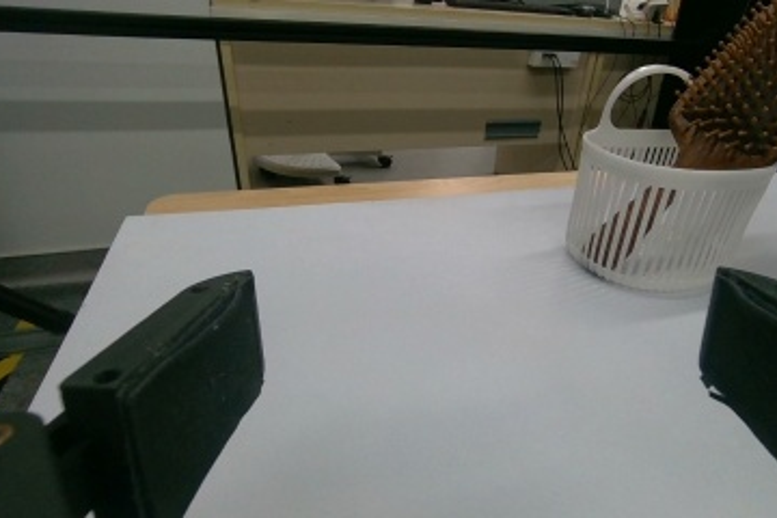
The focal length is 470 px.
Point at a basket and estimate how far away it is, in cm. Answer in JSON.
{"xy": [665, 212], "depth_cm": 30.2}
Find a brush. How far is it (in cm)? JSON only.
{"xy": [767, 83], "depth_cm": 30.4}
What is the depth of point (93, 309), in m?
0.278
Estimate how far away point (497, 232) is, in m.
0.404
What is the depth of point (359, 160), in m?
2.183
